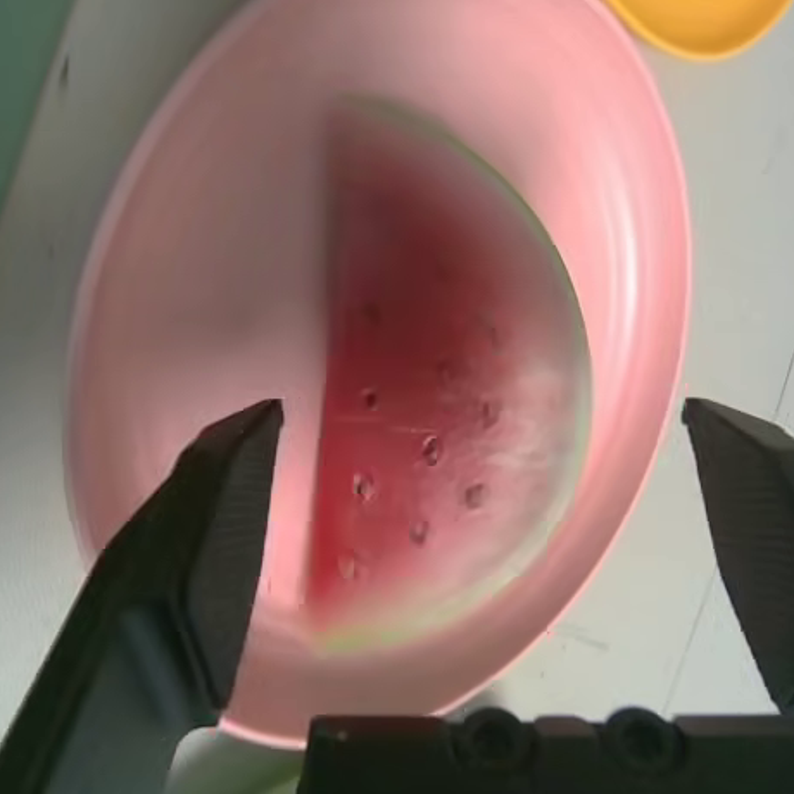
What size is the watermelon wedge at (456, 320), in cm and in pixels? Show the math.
True span ≈ 12.8 cm
Endpoints: (441, 624), (466, 148)
Span in the image = √((466 - 441)² + (624 - 148)²) = 477 px
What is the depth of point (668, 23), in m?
0.206
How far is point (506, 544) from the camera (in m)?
0.181
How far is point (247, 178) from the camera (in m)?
0.149
